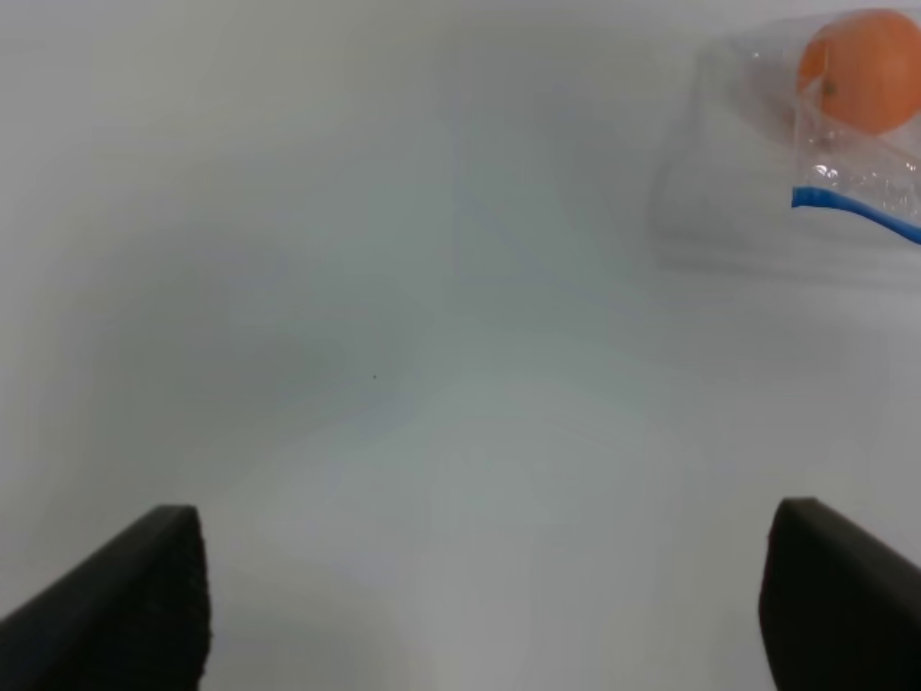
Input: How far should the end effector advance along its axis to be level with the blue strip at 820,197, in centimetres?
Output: 35.3 cm
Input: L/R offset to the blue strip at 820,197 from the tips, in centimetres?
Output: 18.4 cm to the right
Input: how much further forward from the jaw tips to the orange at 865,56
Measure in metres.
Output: 0.358 m
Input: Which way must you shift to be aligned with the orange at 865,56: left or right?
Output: right
